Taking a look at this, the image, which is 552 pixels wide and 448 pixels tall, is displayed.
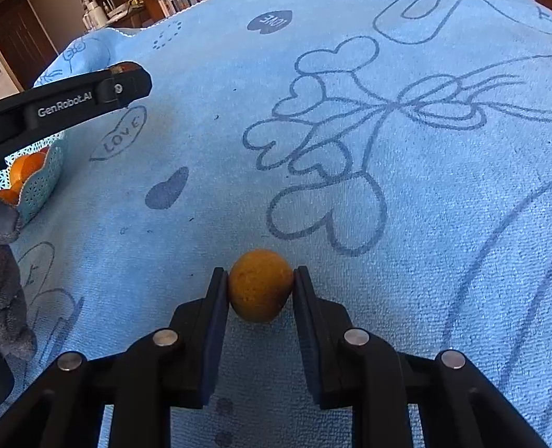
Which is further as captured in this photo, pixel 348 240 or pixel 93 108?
pixel 348 240

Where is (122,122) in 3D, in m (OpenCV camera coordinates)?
(-0.162, -0.105, 0.299)

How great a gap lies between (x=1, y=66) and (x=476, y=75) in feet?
13.152

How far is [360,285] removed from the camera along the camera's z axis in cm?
12.9

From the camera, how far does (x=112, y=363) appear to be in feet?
0.241

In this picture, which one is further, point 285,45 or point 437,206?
point 285,45

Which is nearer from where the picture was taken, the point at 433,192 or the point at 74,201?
the point at 433,192

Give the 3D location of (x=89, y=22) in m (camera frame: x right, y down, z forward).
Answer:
(-1.515, -1.612, 1.897)

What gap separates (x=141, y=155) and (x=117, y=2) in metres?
2.536

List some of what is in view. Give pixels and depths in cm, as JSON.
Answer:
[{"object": "small yellow-brown round fruit", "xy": [262, 286], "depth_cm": 11.4}, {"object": "brown fruit", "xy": [125, 66], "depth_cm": 17.5}, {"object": "basket", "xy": [47, 177], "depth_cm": 23.3}]

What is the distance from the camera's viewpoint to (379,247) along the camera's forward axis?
0.448 feet

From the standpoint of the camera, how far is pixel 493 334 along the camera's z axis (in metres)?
0.097

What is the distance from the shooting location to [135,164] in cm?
24.3

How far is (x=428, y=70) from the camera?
200 millimetres

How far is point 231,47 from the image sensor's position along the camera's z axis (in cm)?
32.2

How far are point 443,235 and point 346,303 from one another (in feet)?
0.173

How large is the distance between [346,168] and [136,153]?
18.3cm

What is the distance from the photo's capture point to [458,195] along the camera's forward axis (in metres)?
0.137
